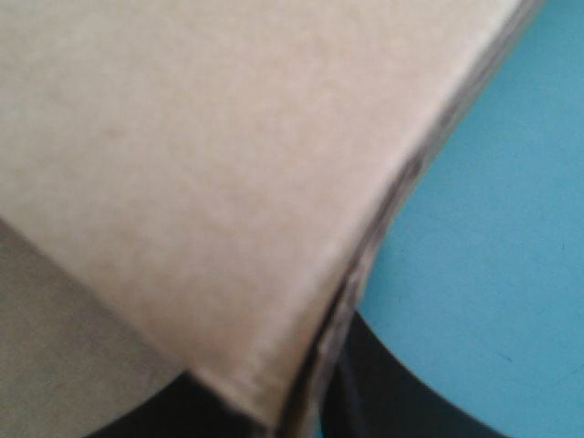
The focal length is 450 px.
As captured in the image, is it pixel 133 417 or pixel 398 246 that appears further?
pixel 398 246

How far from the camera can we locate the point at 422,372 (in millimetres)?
223

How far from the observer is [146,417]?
63mm

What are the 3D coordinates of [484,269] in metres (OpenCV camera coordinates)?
(0.102, 0.038, 0.238)

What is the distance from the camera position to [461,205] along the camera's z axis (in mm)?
253

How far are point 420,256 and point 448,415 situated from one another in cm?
18.5

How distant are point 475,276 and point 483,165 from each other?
0.065 meters

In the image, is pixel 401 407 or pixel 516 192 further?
pixel 516 192

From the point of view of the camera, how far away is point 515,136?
0.264m

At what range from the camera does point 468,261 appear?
24.1 centimetres

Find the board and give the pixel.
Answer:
(202, 164)

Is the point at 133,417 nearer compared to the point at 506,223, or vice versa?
the point at 133,417

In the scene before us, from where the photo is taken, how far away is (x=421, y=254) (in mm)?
245

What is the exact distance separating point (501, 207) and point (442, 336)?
7.9 cm

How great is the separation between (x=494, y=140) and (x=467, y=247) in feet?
0.225

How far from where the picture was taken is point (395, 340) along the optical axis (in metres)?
0.230

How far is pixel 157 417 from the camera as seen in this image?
2.49 inches

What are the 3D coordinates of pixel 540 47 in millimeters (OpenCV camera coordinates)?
(155, -93, 283)
